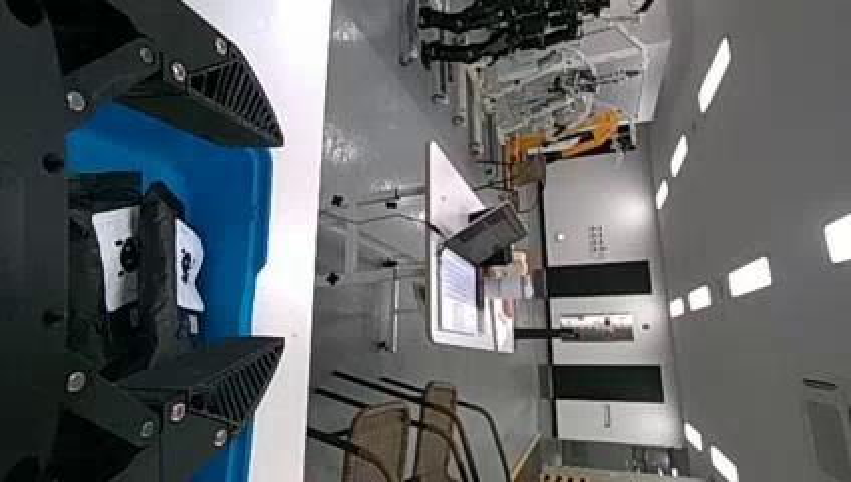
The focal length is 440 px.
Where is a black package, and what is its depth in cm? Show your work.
Location: (105, 195)
Opposite edges: (102, 368), (105, 173)
Apparent size = √((105 − 102)² + (368 − 173)²) = 195 px
Actual size ≈ 13.1 cm
Distance = focal length × actual size ÷ apparent size = 440 × 13.1 ÷ 195 = 29.6 cm
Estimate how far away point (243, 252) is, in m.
0.380
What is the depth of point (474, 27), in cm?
311.5
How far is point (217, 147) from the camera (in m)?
0.385
